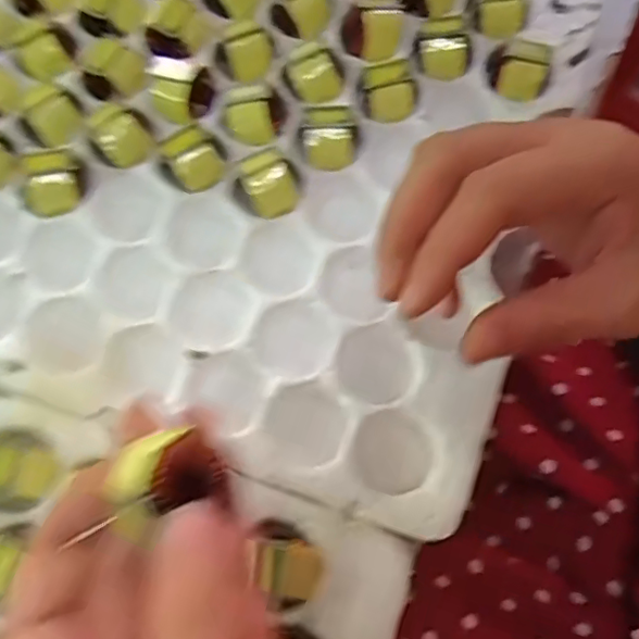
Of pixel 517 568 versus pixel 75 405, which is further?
pixel 517 568

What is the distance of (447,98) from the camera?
31.5cm

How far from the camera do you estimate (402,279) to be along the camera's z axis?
0.196m

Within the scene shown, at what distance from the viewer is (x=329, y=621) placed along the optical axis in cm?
24.0

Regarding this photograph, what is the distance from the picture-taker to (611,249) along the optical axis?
197 mm

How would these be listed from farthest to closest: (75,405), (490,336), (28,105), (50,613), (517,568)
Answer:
(517,568)
(28,105)
(75,405)
(490,336)
(50,613)

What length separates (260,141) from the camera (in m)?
0.302

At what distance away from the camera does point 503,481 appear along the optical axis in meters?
0.397

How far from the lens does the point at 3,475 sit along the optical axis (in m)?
0.247

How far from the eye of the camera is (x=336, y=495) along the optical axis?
0.838 ft

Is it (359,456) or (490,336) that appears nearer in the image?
(490,336)

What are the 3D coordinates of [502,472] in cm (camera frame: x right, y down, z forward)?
(11.6, 9.7, 39.9)

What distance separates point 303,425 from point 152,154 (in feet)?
0.471

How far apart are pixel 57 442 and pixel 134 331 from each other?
5.6cm

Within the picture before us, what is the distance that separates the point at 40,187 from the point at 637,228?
0.798 feet

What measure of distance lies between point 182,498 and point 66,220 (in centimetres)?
18.4

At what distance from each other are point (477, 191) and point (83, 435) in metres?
0.188

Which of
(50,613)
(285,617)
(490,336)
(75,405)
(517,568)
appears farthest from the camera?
(517,568)

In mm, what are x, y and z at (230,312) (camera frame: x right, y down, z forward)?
(-42, -3, 300)

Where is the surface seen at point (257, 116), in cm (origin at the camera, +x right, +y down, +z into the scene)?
(-2.9, -9.5, 29.5)

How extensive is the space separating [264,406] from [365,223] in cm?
10.4

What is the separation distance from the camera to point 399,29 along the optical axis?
310 mm

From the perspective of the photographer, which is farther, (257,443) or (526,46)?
(526,46)
